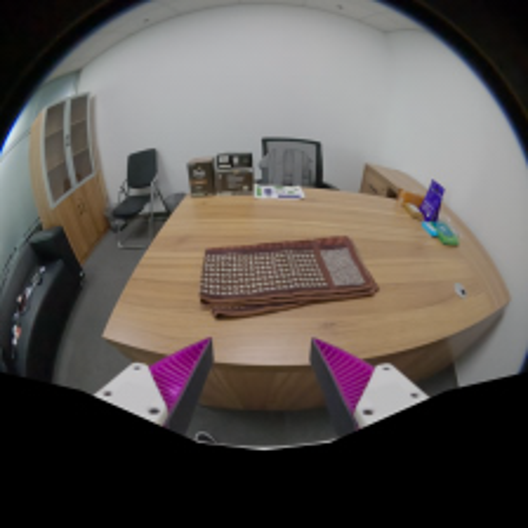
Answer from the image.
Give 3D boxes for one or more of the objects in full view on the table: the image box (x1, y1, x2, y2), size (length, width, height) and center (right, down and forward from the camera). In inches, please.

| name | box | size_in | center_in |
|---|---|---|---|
| brown folded mat | [200, 236, 380, 318] | [14.3, 7.0, 0.9] | [2.1, 0.7, 17.2] |

